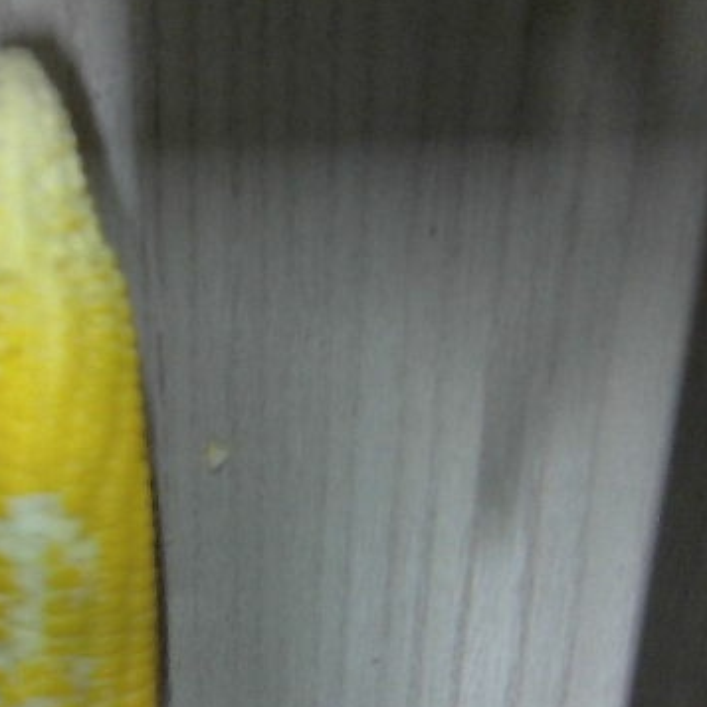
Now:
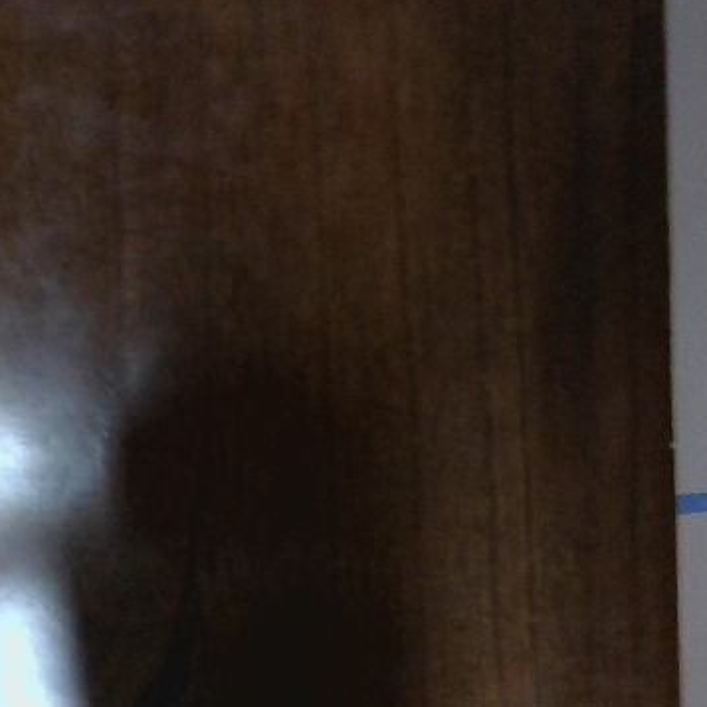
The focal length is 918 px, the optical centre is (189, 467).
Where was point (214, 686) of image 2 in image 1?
out of view
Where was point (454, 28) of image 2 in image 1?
out of view
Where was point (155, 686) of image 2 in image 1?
out of view
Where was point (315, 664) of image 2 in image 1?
out of view
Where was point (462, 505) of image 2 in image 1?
out of view
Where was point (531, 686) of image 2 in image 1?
out of view
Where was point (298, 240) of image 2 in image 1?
out of view
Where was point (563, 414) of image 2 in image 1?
out of view
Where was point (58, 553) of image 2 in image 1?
out of view
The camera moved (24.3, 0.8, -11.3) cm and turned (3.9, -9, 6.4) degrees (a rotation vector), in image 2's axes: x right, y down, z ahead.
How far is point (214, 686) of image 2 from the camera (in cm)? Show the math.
Same point in image 1: out of view, so can't triangulate
Depth ≈ 24.4 cm
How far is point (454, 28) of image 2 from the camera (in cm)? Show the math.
Same point in image 1: out of view, so can't triangulate
Depth ≈ 20.8 cm
